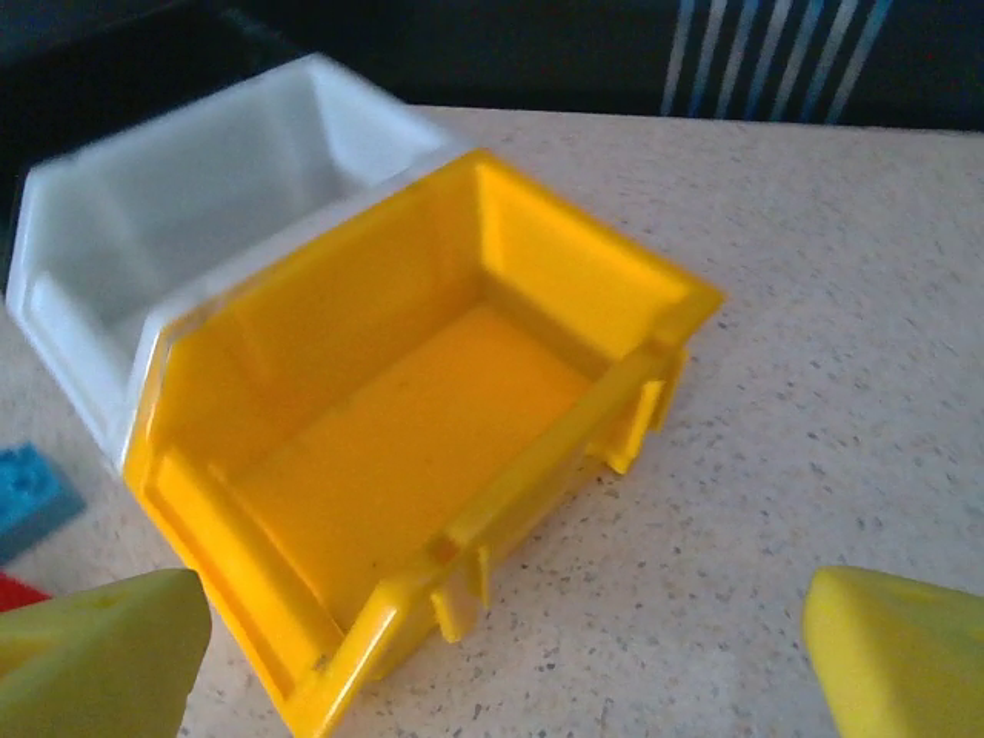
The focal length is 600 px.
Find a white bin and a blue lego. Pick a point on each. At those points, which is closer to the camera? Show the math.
White bin: pixel (148, 222), depth ≈ 27.2 cm
Blue lego: pixel (39, 500), depth ≈ 22.2 cm
Compare the depths: 22.2 < 27.2
Answer: blue lego
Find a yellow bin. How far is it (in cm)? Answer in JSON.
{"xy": [363, 423], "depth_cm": 25.6}
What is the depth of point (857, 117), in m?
0.399
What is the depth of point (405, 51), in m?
0.404
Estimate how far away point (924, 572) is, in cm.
21.5
